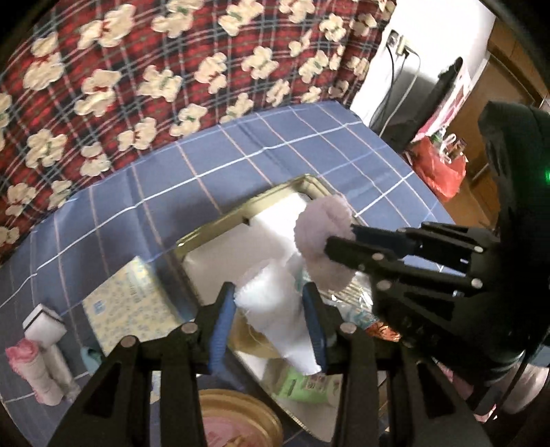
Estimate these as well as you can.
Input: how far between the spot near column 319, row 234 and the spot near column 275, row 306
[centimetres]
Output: 6.7
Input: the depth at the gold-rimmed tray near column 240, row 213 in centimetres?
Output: 25.5
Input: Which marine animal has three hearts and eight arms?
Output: The octopus.
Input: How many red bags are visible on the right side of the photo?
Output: There is one red bag.
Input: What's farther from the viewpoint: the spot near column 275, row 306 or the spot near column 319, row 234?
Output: spot near column 319, row 234
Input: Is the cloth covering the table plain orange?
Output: No, the cloth covering the table is blue with a pattern of crossing lines.
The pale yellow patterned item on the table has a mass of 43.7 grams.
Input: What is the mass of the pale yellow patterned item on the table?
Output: Its mass is 43.7 grams.
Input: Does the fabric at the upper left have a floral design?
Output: Yes, it does.
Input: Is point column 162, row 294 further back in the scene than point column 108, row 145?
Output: no
